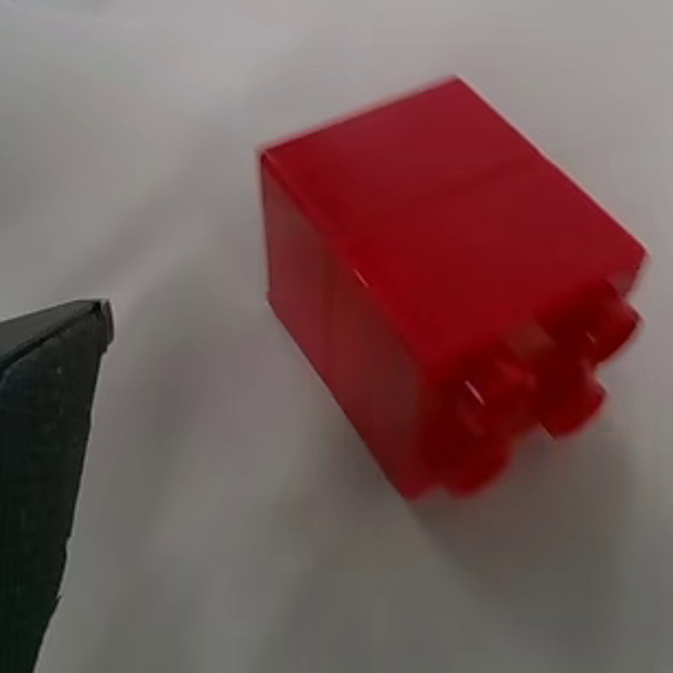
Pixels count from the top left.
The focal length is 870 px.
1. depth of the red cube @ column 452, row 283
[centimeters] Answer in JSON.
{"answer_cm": 10.2}
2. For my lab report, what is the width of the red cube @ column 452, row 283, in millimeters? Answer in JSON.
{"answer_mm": 45}
